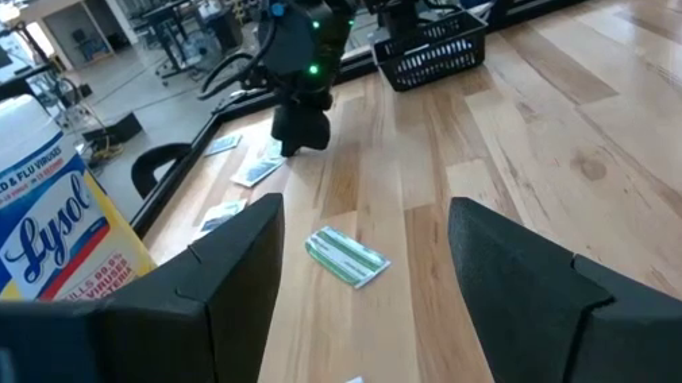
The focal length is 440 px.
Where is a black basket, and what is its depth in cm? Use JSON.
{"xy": [438, 51], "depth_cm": 63.5}
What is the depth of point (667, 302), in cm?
6.2
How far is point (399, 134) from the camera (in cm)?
53.3
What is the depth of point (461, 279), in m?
0.099
